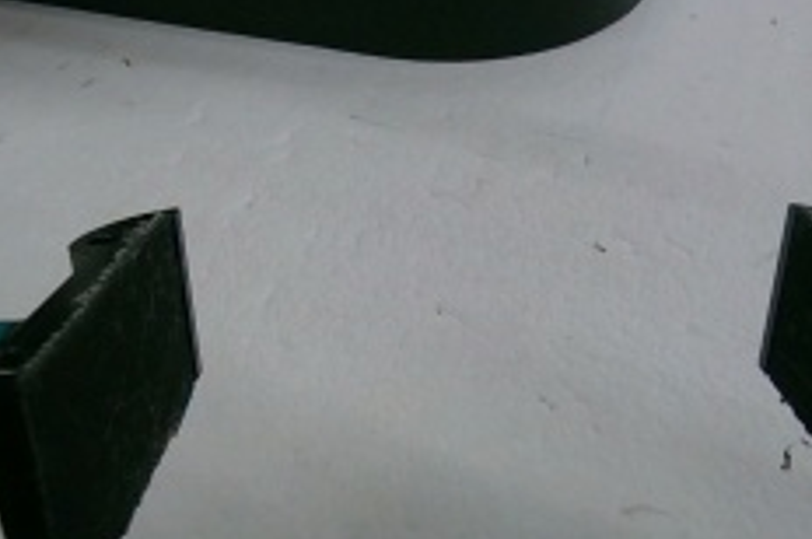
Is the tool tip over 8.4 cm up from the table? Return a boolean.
False

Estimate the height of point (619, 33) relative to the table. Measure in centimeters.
0.0 cm

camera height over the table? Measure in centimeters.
12.3 cm

